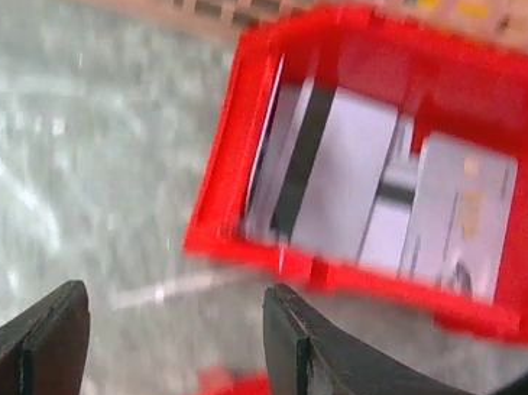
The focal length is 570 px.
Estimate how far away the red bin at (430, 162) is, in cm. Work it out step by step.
Actual size ≈ 11.9 cm
Edges: (392, 300), (465, 40)
Size in pixels = √((465 − 392)² + (300 − 40)²) = 270 px
Distance from the camera = focal length × actual size / size in pixels = 570 × 11.9 / 270 = 25.1 cm
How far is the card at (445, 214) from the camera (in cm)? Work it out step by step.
Actual size ≈ 5.3 cm
Edges: (412, 208), (506, 225)
Size in pixels = √((506 − 412)² + (225 − 208)²) = 96 px
Distance from the camera = focal length × actual size / size in pixels = 570 × 5.3 / 96 = 31.5 cm
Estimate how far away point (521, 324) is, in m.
0.232
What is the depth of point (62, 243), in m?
0.304
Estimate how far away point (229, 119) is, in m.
0.284
